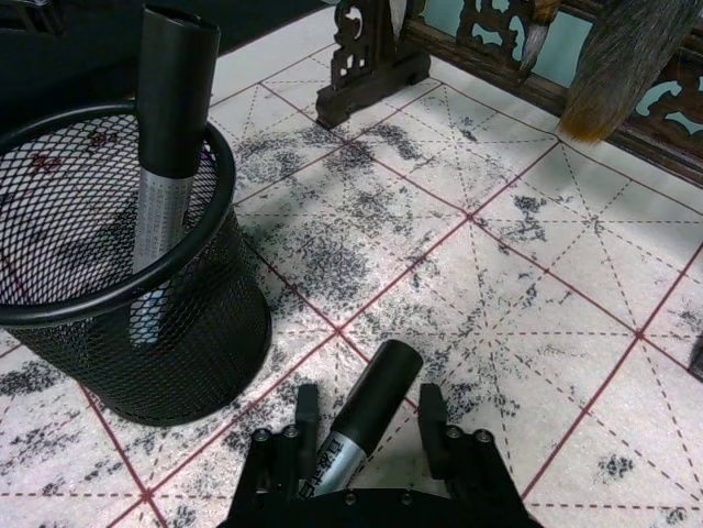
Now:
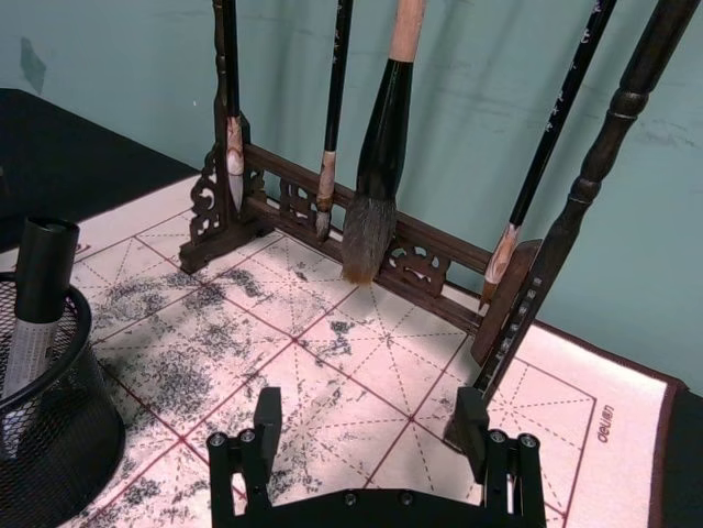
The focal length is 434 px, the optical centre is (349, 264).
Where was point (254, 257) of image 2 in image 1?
[406, 110]
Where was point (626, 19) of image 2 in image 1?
out of view
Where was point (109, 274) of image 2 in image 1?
[235, 127]
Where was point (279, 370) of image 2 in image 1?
[452, 254]
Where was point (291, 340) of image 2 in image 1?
[465, 217]
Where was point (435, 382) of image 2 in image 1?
[671, 287]
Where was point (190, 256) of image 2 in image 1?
[330, 106]
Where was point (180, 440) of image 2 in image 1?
[336, 332]
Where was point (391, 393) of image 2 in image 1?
[607, 297]
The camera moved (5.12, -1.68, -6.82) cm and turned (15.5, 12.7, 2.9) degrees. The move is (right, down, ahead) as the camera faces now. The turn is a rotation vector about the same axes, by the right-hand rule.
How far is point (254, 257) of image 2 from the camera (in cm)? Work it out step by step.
In image 1: (406, 110)
Lens distortion: small
Corrected for the turn = (406, 110) rotated by (-15.5, -12.7, -2.9) degrees = (304, 234)
Shift in x = 304 - 254 = 50 px
Pixels from centre = 304 - 349 = -45 px
Depth = (focal length * move right - pixels from centre * move ahead) / shift = (434 * 5.12 - (-45) * (-6.82)) / 50 = (2222.08 - 306.9) / 50 = 1915.18 / 50 = 38.3 cm
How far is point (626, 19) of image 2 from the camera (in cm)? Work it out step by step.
In image 1: out of view, so can't triangulate
Depth ~ 25.2 cm
